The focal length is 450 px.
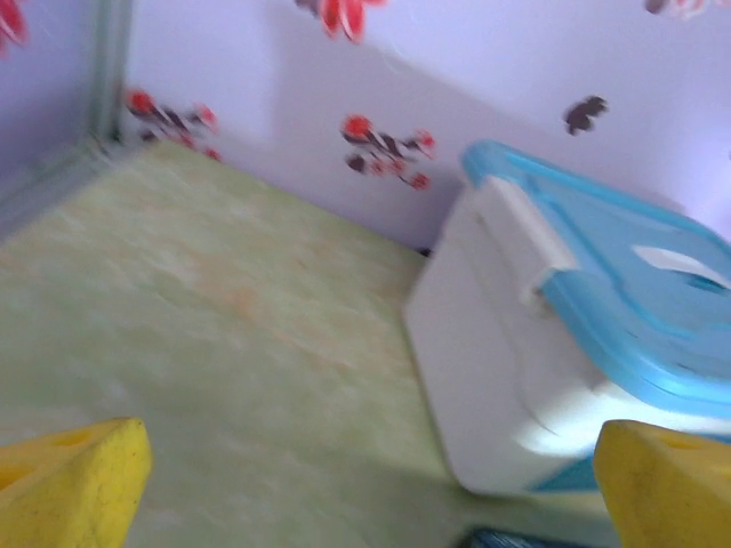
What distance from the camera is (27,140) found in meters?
0.421

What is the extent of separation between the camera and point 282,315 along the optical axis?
38.4 cm

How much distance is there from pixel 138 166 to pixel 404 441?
1.214 feet

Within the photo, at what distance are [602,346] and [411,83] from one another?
34.1 centimetres

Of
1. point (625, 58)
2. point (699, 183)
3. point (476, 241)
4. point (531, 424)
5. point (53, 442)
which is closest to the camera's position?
point (53, 442)

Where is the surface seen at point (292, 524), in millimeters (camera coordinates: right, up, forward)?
(-43, -148, 262)

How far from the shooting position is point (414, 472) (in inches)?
12.68

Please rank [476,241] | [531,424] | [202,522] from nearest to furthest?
[202,522]
[531,424]
[476,241]

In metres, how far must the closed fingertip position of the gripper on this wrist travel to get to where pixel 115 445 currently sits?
0.049

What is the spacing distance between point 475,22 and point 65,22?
378 mm

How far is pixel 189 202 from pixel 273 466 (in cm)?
27.7

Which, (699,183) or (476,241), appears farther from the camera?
(699,183)

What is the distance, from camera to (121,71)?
476 mm

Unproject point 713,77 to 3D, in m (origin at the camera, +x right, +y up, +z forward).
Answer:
(0.330, 0.187, 0.422)

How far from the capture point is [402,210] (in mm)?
536

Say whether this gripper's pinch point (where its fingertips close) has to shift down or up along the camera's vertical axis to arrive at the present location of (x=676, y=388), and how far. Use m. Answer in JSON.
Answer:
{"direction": "down", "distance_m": 0.023}

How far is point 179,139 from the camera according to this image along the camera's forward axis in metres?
0.520

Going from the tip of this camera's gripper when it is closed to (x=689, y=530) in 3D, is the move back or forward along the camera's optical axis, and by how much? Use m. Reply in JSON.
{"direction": "back", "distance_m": 0.027}

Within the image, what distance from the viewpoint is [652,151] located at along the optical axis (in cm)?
46.6

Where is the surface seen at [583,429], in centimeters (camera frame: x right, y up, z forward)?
(12.4, -8.9, 25.3)

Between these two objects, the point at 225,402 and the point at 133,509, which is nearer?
the point at 133,509

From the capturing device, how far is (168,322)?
32.9 cm

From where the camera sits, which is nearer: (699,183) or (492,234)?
(492,234)

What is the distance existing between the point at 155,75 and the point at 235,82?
0.090m

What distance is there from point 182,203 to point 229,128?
0.393 feet

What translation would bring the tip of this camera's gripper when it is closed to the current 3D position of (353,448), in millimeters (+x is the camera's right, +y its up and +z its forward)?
(-10, -94, 222)

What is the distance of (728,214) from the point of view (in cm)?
49.6
